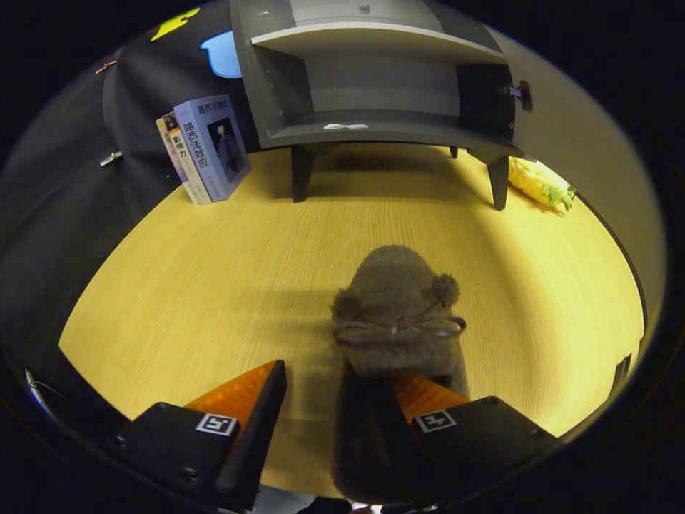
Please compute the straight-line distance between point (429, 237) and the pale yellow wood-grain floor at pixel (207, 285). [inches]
Just about 11.1 in.
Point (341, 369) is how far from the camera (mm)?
The depth is 170 mm.
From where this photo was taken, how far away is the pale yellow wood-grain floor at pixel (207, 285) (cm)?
Depth: 24.7 cm.
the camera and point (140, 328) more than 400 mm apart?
nope
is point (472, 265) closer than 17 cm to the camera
nope
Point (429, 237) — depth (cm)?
About 28.1 cm from the camera.
